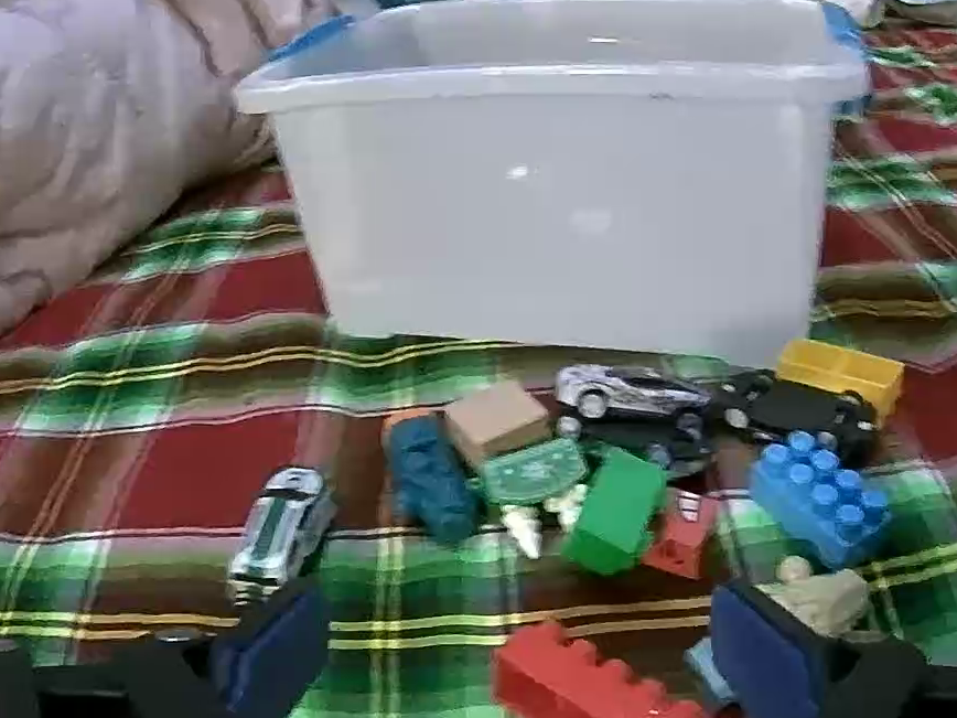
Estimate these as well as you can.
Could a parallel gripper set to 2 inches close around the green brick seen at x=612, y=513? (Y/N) Y
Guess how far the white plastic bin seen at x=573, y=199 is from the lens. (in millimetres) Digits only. 321
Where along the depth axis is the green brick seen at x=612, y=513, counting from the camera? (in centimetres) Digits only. 25.4
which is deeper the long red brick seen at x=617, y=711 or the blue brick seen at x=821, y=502 blue brick
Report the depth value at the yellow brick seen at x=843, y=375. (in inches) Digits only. 12.2
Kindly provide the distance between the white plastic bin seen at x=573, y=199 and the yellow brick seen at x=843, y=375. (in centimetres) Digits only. 12.9
